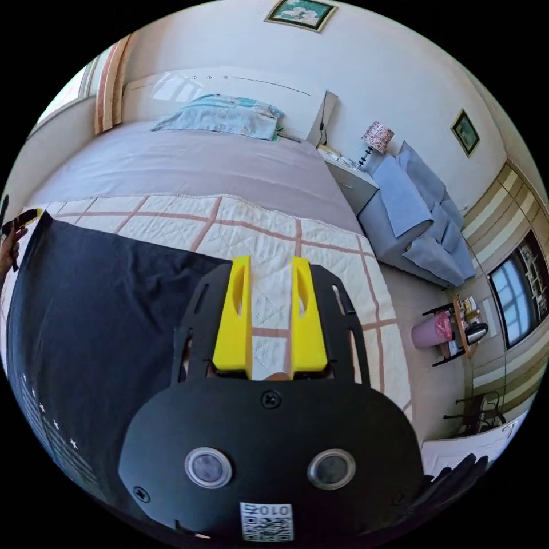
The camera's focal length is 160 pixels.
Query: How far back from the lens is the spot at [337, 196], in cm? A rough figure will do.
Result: 51 cm.
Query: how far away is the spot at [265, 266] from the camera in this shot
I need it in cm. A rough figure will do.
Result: 26 cm.
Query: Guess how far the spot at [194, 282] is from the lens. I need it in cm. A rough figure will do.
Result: 21 cm.
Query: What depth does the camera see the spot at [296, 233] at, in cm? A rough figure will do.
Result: 33 cm.
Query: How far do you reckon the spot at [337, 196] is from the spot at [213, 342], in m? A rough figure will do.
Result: 0.61 m.
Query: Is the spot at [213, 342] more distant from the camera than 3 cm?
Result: Yep.
